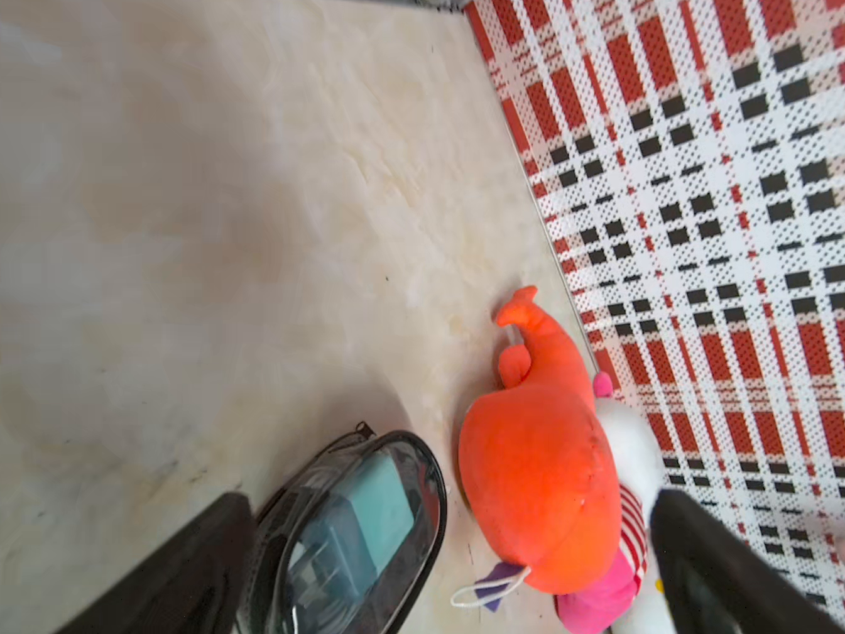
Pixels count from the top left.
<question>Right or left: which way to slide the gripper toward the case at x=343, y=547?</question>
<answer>left</answer>
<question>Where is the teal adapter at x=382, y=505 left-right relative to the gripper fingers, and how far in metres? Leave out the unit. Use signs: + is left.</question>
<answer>0.032</answer>
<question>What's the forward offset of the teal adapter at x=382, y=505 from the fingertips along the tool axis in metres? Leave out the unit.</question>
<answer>0.072</answer>
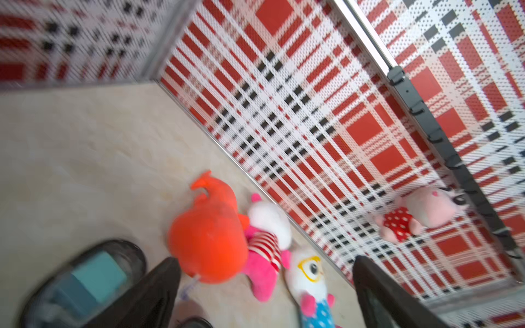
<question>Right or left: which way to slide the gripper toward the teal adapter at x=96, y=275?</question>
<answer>left</answer>
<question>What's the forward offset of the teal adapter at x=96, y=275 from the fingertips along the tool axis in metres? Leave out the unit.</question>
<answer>0.062</answer>
